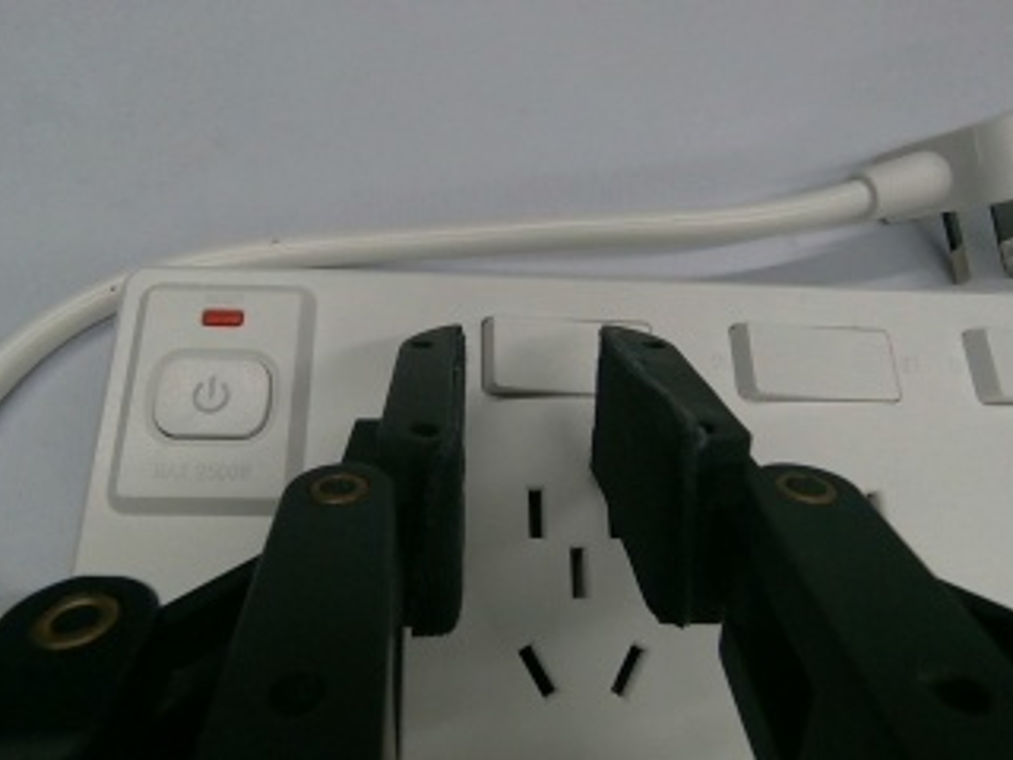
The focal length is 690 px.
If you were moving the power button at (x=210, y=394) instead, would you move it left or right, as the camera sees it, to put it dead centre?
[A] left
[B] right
B
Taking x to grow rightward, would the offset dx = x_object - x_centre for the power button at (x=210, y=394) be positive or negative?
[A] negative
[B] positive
A
